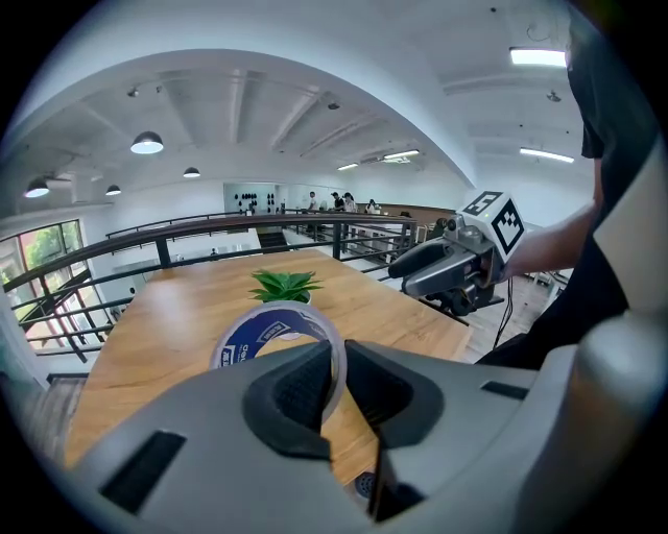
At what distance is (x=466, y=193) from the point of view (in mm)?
3560

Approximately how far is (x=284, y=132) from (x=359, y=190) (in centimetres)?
357.5

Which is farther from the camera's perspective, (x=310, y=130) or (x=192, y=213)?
(x=192, y=213)

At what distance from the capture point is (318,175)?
18.994 feet

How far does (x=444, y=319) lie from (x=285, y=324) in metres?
0.51

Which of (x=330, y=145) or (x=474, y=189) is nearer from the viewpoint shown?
(x=474, y=189)

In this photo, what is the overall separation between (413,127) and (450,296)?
1934 millimetres

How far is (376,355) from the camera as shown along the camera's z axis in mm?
81

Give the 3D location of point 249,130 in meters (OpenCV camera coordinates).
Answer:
(-2.540, -4.033, 3.522)

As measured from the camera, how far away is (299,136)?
13.384ft

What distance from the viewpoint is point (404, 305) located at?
1.670ft

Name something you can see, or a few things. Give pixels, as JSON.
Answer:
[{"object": "wooden table", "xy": [158, 324]}]

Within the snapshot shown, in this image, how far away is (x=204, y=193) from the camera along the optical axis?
4372mm

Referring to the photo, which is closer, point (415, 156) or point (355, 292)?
point (355, 292)

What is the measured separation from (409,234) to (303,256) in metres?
1.73

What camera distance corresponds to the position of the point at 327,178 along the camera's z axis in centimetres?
598.1

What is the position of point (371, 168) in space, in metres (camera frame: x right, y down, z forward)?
(1.449, -3.846, 5.606)

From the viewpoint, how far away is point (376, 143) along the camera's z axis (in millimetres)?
4185
